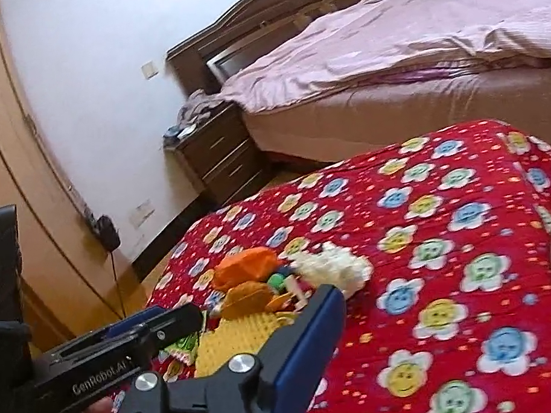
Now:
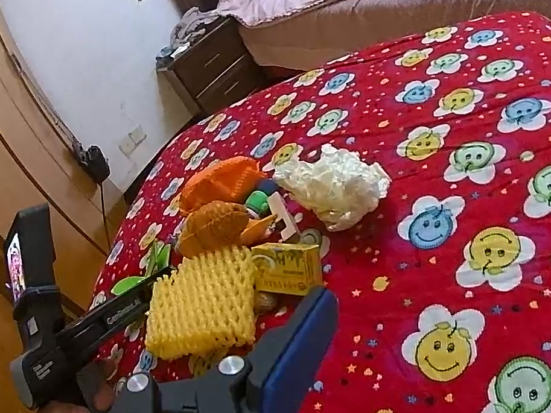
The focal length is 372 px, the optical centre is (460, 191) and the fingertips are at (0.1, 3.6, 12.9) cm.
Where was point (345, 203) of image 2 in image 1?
[341, 284]
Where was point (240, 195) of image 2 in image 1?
[263, 276]
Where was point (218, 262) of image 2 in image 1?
[251, 323]
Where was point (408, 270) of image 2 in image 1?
[384, 328]
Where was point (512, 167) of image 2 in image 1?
[456, 257]
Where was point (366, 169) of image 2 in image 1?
[355, 260]
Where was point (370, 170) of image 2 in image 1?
[359, 260]
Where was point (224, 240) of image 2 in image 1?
[256, 308]
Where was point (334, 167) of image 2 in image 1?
[333, 259]
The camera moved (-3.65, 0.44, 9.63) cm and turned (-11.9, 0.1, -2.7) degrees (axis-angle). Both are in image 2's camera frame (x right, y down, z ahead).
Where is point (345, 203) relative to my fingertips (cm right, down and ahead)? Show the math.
Match in image 1: (341, 284)
Lens distortion: small
Without the rotation = (341, 284) rotated by (11.9, -0.1, 2.7) degrees = (341, 199)
Disparity in x = 341 - 345 = -4 px, too small to triangulate
Estimated depth: about 20.2 cm
Right of the camera: about -6.5 cm
Down from the camera: about 0.7 cm
From the fingertips = (right, down, depth) - fingertips = (-6.5, 0.7, 20.2) - (0.1, 3.6, 12.9) = (-6.6, -2.9, 7.3) cm
Is that point where the fingertips would close? no
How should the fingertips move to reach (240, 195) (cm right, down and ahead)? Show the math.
Match in image 1: (263, 276)
Lens distortion: too large to triangulate
Estimated depth: about 25.7 cm
Right of the camera: about -17.4 cm
Down from the camera: about 0.2 cm
From the fingertips = (right, down, depth) - fingertips = (-17.4, 0.2, 25.7) - (0.1, 3.6, 12.9) = (-17.5, -3.4, 12.8) cm
Is that point where the fingertips would close? no
